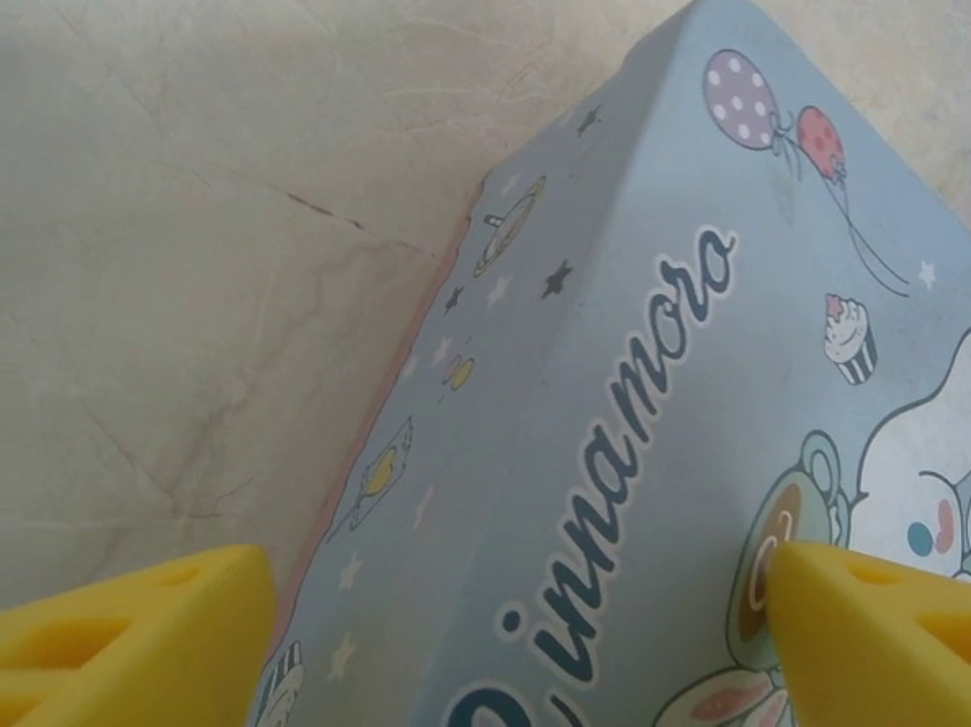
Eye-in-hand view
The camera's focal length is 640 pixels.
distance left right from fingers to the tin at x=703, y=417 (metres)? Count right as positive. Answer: 0.026
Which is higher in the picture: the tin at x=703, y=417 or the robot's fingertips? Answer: the tin at x=703, y=417
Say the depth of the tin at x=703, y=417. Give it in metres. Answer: 0.090
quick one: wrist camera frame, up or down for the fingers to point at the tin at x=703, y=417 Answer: up
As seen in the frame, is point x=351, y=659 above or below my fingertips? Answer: below
